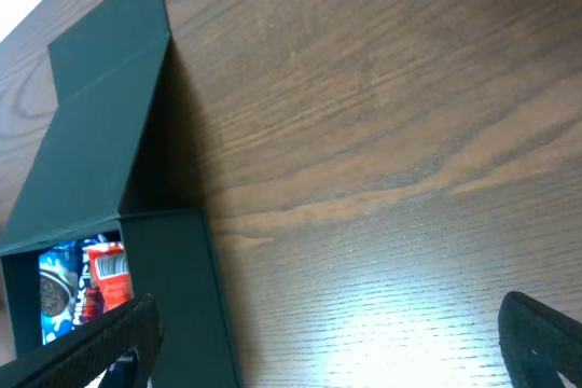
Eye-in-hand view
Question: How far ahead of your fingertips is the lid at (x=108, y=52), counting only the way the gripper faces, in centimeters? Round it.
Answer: Roughly 33 cm.

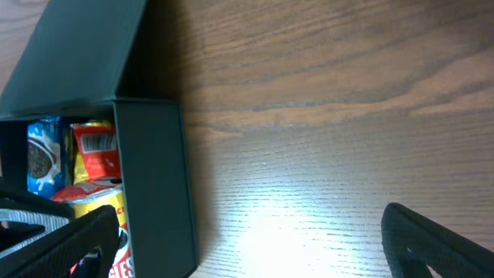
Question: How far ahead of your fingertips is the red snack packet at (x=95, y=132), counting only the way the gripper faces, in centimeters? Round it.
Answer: Roughly 18 cm.

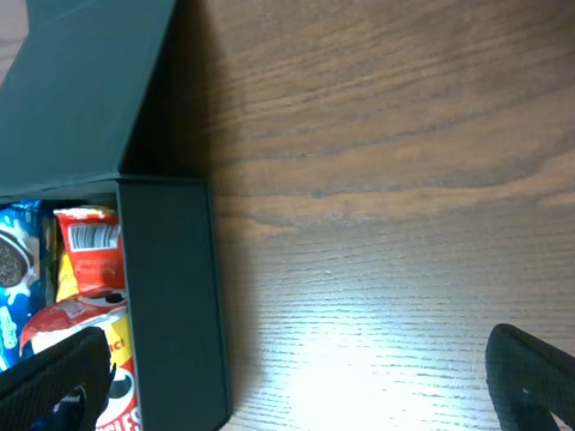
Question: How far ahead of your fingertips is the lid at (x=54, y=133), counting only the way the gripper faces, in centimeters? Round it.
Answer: Roughly 19 cm.

